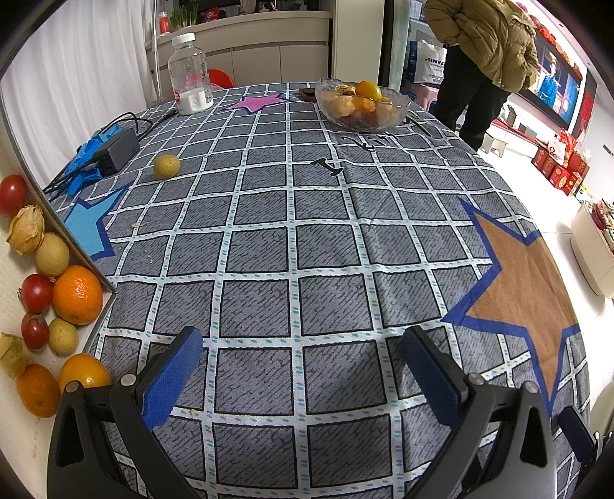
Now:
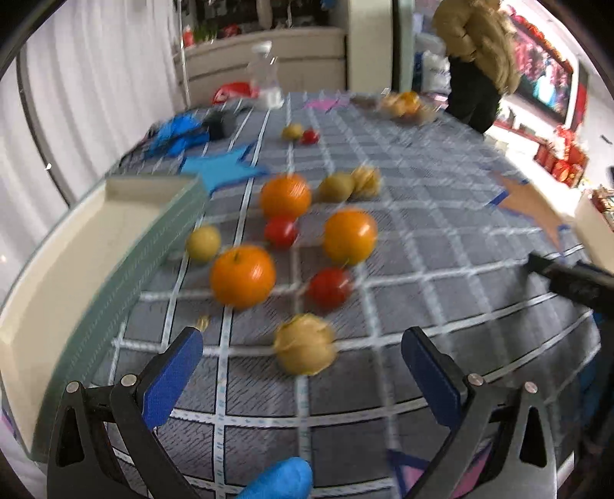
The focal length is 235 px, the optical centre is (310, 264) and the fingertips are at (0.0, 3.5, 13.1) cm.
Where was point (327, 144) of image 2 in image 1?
[203, 176]
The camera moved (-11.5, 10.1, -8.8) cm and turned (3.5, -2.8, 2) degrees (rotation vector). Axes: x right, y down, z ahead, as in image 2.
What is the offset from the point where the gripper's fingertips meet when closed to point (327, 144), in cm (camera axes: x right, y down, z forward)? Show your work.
In image 1: (203, 176)
Lens distortion: too large to triangulate
Estimated depth ≈ 29.0 cm
Right of the camera ≈ 2.3 cm
Down from the camera ≈ -16.3 cm
From the fingertips = (right, down, depth) - fingertips = (2.3, -16.3, 29.0) - (0.0, 3.5, 13.1) = (2.3, -19.8, 15.9) cm
Between the fingers? no
